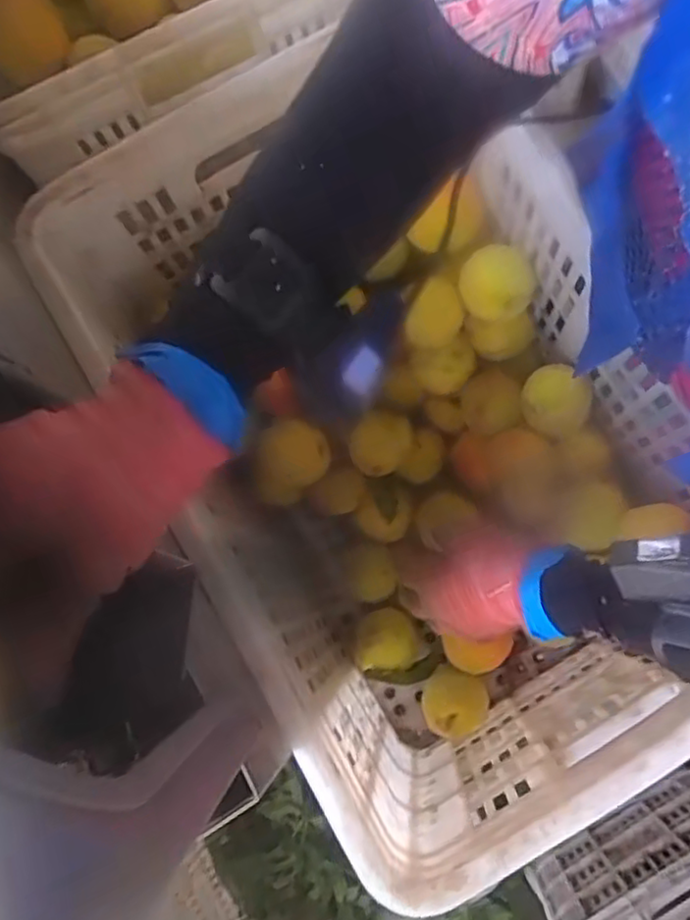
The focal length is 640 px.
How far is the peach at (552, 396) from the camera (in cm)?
55.0
